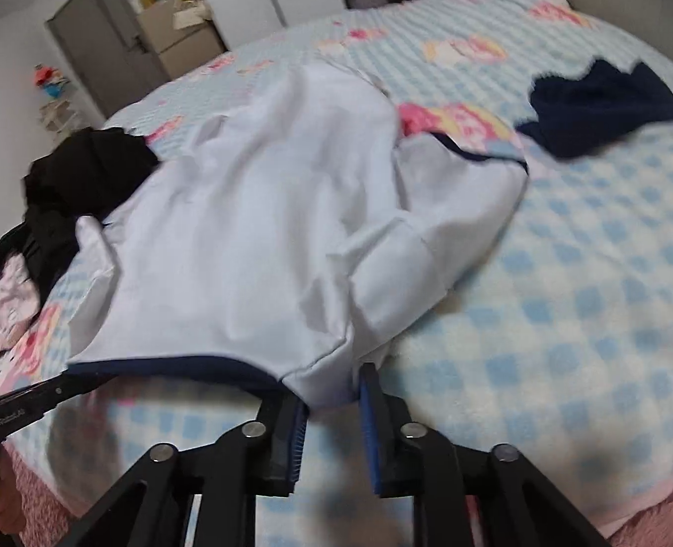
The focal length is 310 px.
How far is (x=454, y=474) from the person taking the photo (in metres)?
0.058

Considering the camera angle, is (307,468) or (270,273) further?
(270,273)

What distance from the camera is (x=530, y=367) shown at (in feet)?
0.380

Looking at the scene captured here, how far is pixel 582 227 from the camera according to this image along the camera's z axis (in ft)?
0.483

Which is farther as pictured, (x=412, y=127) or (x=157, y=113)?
(x=157, y=113)

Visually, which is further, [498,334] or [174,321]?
[174,321]

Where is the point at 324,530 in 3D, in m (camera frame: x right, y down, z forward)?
(-0.005, 0.115, 0.102)

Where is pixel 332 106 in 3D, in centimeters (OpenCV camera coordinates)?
(-0.4, -17.7, 28.9)

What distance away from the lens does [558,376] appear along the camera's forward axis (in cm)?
10.8

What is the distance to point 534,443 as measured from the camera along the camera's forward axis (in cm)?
9.7

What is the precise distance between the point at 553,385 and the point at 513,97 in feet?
1.119

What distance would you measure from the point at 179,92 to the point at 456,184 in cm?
110.3

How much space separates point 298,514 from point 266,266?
0.425 feet

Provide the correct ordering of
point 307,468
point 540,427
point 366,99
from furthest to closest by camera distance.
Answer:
point 366,99 → point 307,468 → point 540,427

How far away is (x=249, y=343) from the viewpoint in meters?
0.136

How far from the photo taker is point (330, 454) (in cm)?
12.3

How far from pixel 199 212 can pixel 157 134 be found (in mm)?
589

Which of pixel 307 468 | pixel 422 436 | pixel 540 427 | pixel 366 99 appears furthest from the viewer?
pixel 366 99

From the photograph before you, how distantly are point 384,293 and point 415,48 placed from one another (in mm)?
560

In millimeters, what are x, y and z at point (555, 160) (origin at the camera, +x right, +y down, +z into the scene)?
(186, -100, 198)

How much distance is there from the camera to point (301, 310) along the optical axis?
5.15 inches

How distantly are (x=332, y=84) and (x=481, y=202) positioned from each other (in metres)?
0.252

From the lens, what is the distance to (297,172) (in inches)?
8.05
